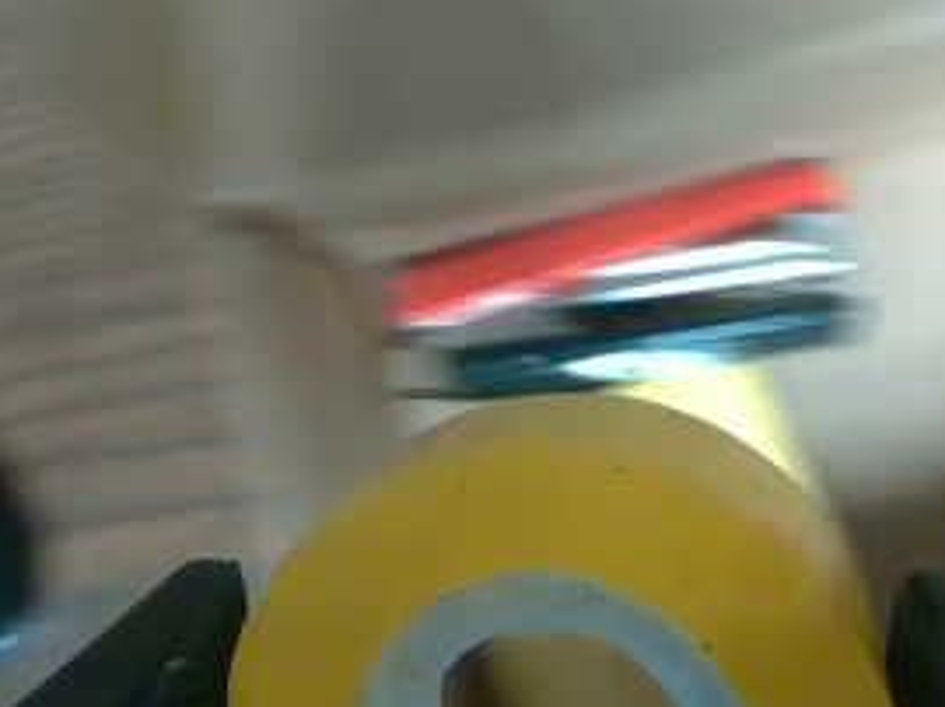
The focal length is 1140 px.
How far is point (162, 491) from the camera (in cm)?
27.4
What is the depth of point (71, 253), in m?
0.283
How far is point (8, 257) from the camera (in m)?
0.283
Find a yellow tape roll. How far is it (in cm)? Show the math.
Location: (586, 519)
Opposite edges: (250, 626), (869, 626)
Apparent size = 869 − 250 = 619 px
Physical size ≈ 4.3 cm
Depth = focal length × physical size / apparent size = 1140 × 4.3 / 619 = 7.9 cm
